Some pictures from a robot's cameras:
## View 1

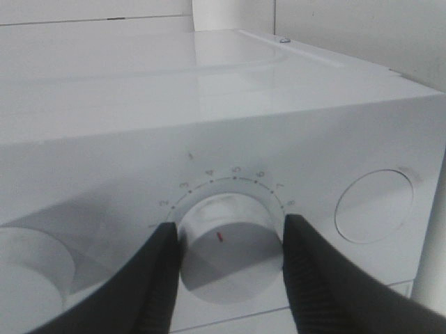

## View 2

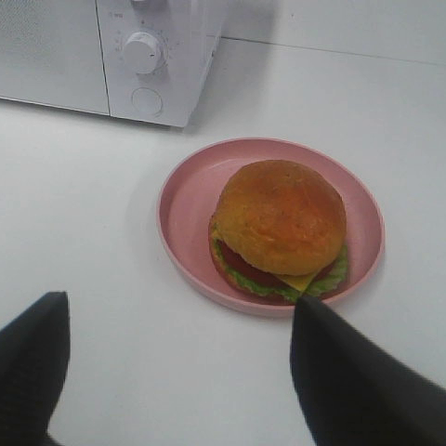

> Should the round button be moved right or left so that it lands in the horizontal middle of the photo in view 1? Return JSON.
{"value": "left"}
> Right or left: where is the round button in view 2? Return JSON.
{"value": "left"}
